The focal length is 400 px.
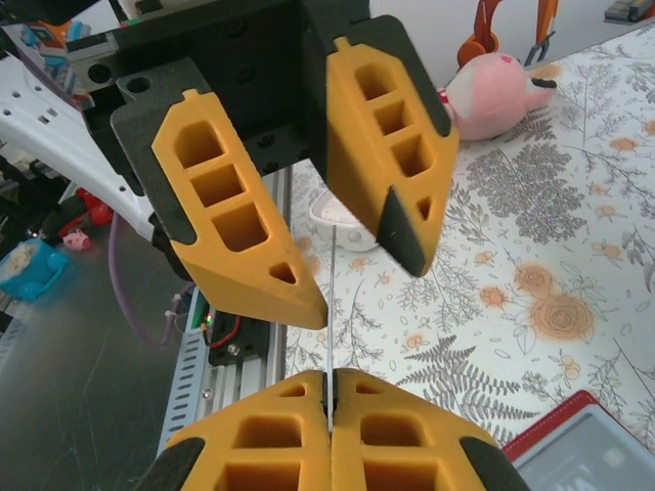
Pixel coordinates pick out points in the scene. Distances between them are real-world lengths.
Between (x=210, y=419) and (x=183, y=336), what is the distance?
0.45m

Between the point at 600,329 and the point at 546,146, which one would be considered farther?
the point at 546,146

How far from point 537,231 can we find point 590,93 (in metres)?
0.22

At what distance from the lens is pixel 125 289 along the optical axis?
59.9cm

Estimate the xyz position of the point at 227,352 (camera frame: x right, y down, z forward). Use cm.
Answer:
(-10.9, 11.6, 43.5)

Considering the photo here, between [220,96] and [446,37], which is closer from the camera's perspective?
[220,96]

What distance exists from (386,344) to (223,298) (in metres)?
0.29

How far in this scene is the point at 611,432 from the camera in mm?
263

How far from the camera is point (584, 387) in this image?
29.3 cm

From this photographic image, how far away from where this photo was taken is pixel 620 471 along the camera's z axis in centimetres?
25.0

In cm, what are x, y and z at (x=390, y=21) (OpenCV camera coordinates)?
(1.8, -6.5, 11.6)

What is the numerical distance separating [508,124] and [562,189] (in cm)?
10.1

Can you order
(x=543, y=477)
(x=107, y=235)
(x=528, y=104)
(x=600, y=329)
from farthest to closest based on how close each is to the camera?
(x=107, y=235)
(x=528, y=104)
(x=600, y=329)
(x=543, y=477)

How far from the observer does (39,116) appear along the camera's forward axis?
0.35 metres

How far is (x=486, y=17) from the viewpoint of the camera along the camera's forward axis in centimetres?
57.9

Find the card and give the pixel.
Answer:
(331,338)

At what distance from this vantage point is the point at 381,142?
10.8 cm

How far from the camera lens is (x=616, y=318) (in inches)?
12.32
